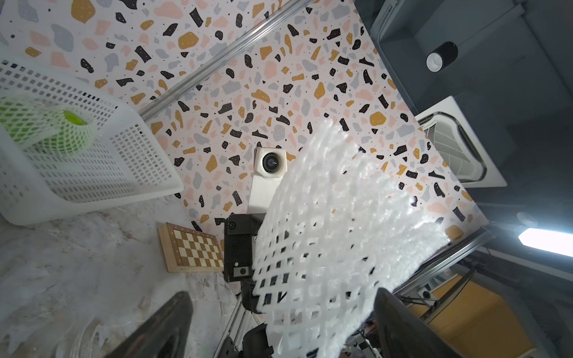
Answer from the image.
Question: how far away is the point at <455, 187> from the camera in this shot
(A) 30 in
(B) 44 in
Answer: (A)

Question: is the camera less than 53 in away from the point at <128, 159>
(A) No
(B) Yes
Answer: (B)

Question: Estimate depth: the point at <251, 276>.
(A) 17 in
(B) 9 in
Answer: (B)

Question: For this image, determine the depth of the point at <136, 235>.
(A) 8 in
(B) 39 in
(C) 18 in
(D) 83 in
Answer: (C)

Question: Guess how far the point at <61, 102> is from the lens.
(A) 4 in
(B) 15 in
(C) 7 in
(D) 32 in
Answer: (B)

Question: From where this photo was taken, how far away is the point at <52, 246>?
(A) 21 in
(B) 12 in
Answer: (B)

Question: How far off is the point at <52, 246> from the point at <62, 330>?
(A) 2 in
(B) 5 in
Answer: (B)

